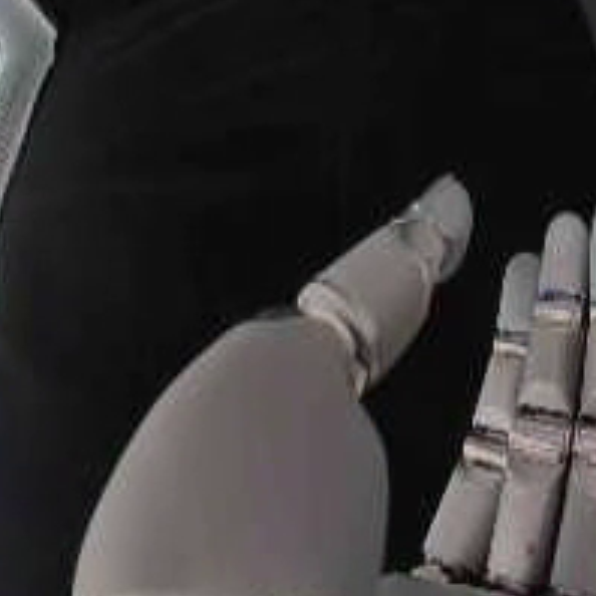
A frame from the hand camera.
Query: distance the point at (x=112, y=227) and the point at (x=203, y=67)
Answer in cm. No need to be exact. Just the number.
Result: 41
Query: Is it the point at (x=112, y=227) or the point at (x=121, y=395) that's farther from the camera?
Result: point at (x=112, y=227)
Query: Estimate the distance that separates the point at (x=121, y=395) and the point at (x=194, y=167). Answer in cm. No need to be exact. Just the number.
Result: 44
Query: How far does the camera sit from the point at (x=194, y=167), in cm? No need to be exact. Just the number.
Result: 96
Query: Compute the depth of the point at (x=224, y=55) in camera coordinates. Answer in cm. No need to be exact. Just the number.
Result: 105
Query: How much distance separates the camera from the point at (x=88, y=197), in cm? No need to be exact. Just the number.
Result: 113
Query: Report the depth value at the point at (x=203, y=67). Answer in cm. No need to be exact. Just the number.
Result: 108
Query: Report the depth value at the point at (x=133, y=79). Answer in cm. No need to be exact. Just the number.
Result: 123
